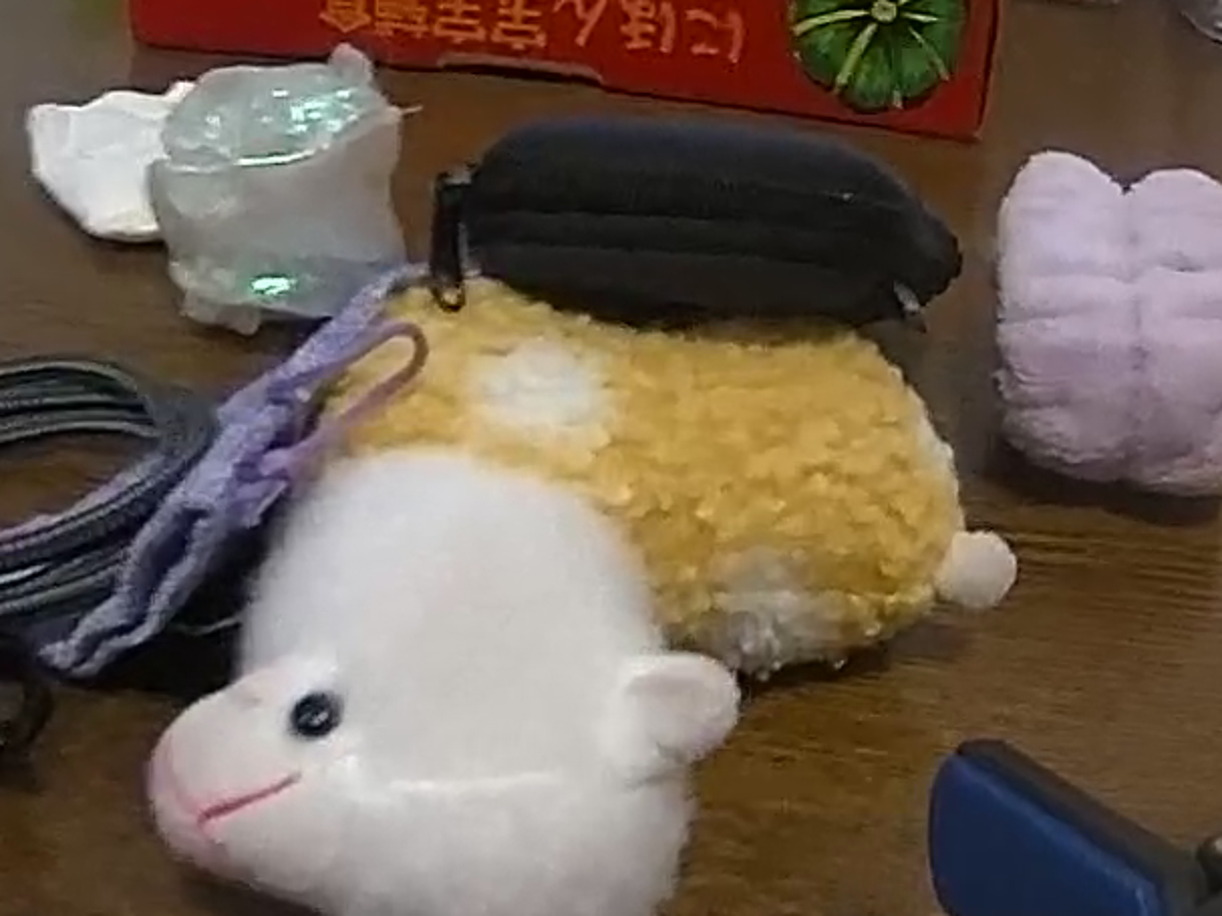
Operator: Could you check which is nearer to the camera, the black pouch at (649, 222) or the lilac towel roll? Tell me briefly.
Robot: Should be the black pouch.
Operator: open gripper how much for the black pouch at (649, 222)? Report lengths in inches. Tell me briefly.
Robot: My estimate is 1.2 inches.
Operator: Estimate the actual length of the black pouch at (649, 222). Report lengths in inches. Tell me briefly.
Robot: 3.2 inches, roughly.
